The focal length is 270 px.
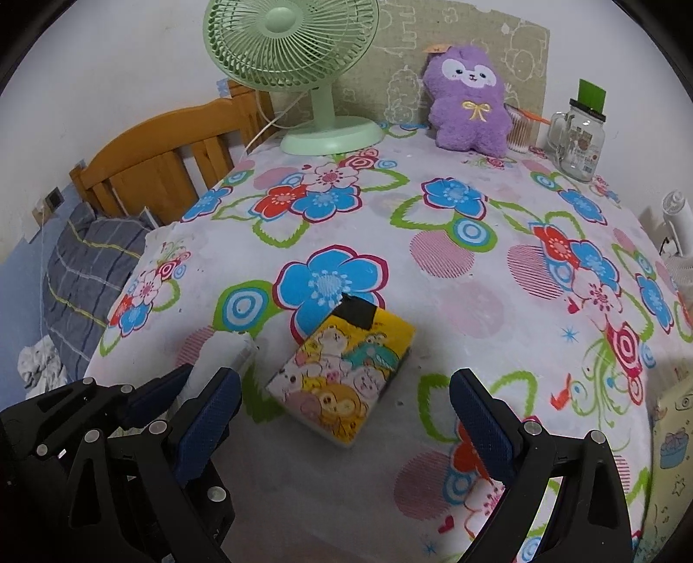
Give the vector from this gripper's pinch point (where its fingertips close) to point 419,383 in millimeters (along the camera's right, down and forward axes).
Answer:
(42, 13, 14)

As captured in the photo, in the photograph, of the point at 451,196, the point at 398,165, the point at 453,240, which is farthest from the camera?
the point at 398,165

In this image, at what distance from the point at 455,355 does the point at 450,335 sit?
14mm

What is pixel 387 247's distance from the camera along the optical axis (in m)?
0.214

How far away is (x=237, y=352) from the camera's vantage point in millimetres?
134

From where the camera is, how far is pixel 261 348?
167 mm

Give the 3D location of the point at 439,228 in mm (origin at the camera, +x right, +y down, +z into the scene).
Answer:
(86, -62, 225)

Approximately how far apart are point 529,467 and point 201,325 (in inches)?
8.27

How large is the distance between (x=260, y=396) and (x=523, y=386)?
0.161 meters

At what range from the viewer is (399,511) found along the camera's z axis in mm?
100

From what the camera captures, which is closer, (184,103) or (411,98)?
(411,98)

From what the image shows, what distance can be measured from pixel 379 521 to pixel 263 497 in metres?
0.062

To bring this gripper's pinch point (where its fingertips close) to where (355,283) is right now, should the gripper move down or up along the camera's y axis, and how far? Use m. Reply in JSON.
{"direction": "up", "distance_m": 0.046}

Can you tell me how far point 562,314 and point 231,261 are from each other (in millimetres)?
281

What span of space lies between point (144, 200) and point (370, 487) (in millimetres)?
957

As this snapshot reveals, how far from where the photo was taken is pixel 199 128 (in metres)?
0.464

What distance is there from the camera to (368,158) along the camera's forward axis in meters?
0.332

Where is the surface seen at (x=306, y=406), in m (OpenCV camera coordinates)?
(-0.018, 0.052, 0.119)

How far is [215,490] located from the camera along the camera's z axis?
0.068 m

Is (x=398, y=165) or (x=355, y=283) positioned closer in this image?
(x=355, y=283)

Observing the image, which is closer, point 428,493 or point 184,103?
point 428,493

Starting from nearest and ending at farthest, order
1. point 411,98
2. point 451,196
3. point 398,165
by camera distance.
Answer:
1. point 451,196
2. point 398,165
3. point 411,98

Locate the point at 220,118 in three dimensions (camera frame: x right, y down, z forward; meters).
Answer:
(-0.271, -0.392, 0.441)

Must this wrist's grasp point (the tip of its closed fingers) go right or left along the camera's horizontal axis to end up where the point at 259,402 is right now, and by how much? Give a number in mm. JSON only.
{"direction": "left", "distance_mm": 52}

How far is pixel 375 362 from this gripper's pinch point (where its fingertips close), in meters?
0.015

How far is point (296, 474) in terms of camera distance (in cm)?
11.7

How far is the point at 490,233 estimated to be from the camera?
217mm
